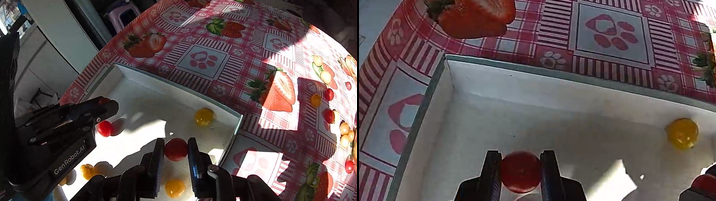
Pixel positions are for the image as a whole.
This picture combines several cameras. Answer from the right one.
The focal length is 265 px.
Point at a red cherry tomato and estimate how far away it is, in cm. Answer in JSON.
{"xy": [521, 172], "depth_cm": 11.3}
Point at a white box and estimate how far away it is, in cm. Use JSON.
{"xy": [562, 81], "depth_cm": 15.7}
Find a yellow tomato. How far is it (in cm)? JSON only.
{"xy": [682, 133], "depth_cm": 15.5}
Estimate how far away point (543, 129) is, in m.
0.169
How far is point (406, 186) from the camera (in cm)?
12.7
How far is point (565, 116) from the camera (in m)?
0.175
